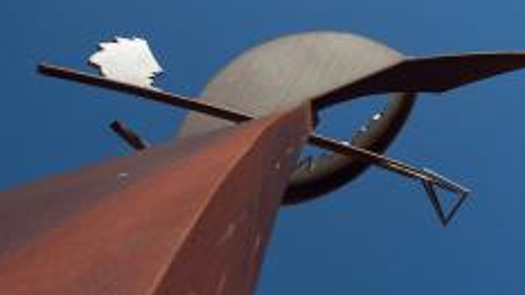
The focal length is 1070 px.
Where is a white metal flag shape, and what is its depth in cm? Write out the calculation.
Position in the image: (127, 61)
Edge pixels: (95, 52), (161, 70)
Apparent span = √((161 − 95)² + (70 − 52)²) = 68 px
Physical span ≈ 28.5 cm
Distance from the camera = focal length × physical span / apparent span = 1070 × 28.5 / 68 = 448.5 cm
